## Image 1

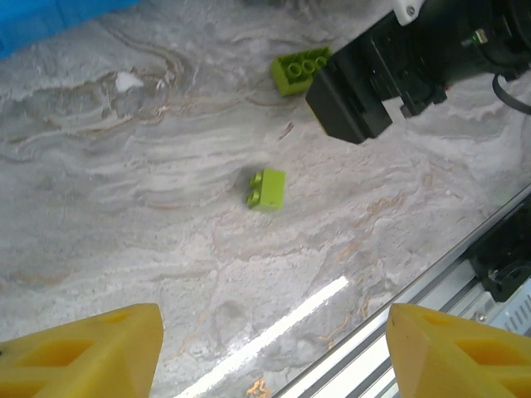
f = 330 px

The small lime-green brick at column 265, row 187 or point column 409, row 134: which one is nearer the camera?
the small lime-green brick at column 265, row 187
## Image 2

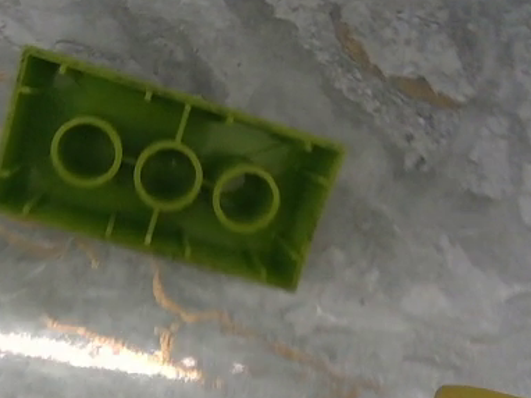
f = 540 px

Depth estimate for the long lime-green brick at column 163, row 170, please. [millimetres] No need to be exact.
about 109 mm
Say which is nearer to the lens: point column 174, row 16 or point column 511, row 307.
point column 174, row 16
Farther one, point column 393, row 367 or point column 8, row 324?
point column 393, row 367
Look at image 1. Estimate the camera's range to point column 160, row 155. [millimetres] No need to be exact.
about 273 mm
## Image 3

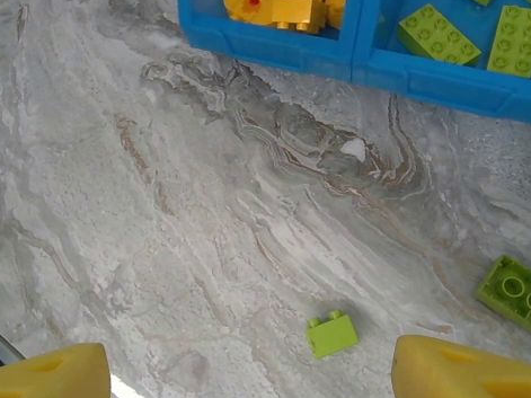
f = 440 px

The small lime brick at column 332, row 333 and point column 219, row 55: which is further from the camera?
point column 219, row 55
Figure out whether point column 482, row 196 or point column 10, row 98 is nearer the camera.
point column 482, row 196
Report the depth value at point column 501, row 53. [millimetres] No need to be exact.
about 349 mm
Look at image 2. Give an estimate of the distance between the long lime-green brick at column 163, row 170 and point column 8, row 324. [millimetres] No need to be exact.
about 56 mm
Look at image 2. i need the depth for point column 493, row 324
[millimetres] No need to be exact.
about 151 mm
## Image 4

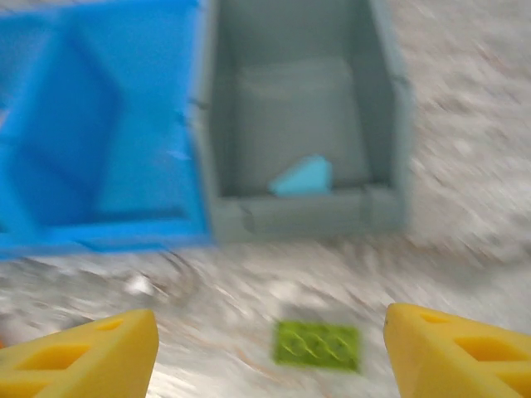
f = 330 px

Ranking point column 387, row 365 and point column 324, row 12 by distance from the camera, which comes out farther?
point column 324, row 12
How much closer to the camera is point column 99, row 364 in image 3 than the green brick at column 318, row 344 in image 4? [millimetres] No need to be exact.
148 mm
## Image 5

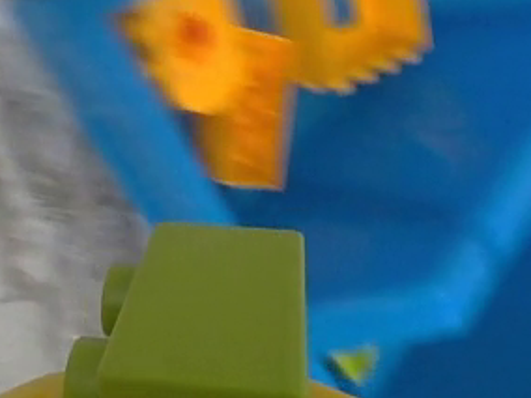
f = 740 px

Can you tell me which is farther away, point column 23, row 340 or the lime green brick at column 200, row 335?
point column 23, row 340
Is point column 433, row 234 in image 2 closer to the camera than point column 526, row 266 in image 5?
yes
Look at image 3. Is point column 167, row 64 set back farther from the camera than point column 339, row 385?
yes
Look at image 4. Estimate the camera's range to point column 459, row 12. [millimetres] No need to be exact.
about 409 mm
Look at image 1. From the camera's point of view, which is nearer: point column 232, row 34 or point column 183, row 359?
point column 183, row 359
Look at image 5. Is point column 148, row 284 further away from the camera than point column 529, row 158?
no
